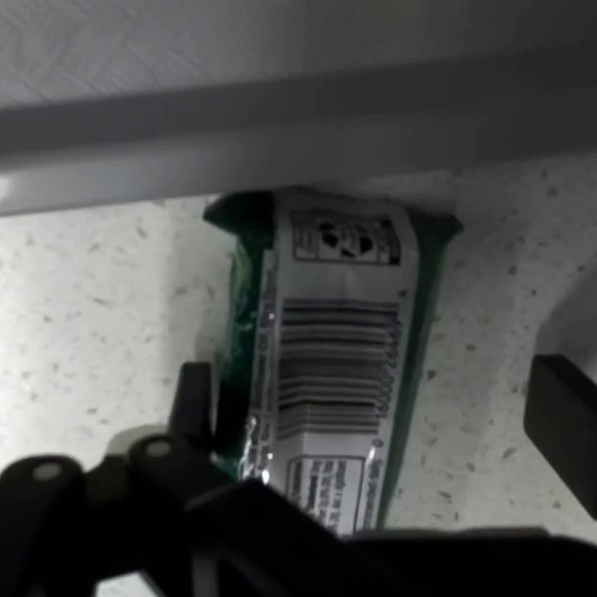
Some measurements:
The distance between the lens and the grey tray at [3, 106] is 5.4 in.
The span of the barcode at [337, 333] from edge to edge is 1.0 in.
